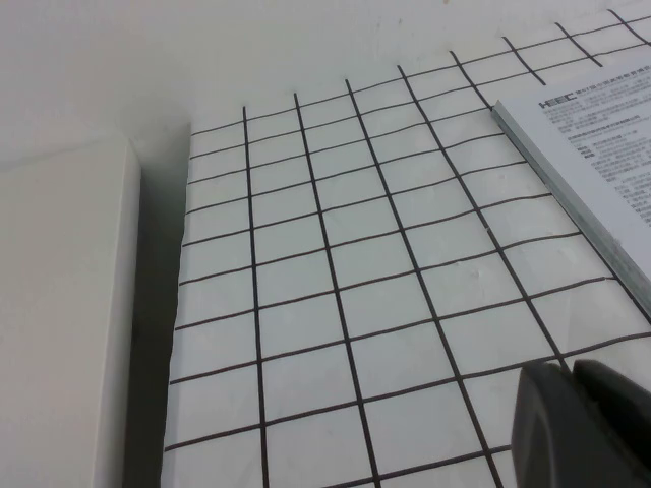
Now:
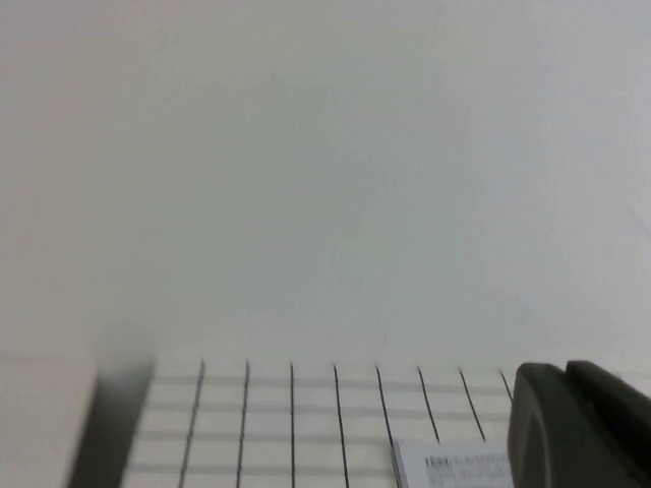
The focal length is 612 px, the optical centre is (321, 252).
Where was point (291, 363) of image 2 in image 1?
[345, 78]
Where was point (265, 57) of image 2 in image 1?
out of view
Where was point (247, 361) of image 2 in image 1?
[293, 91]
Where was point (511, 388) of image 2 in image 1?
[625, 18]
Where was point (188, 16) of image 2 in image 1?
out of view
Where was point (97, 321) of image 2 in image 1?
[106, 83]
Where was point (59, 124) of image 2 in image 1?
out of view
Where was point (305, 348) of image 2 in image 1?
[355, 47]
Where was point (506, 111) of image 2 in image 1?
out of view
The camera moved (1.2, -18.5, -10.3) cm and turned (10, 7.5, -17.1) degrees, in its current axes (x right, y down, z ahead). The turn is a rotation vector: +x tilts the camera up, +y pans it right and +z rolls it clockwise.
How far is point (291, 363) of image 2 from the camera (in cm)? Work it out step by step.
Same point in image 1: (345, 78)
Lens distortion: small
Without the rotation = (345, 78) rotated by (-10, -7.5, 17.1) degrees = (299, 190)
Parallax in y = 190 - 363 = -173 px
Pixels from centre = 190 - 252 = -62 px
Depth = (focal length * move down - pixels from centre * move ahead) / parallax = (612 * (-18.5) - (-62) * (-10.3)) / (-173) = (-11322 - 638.6) / (-173) = -11960.6 / (-173) = 69.1 cm
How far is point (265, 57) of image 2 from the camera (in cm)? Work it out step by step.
Same point in image 1: out of view, so can't triangulate
Estimated depth: about 52.5 cm
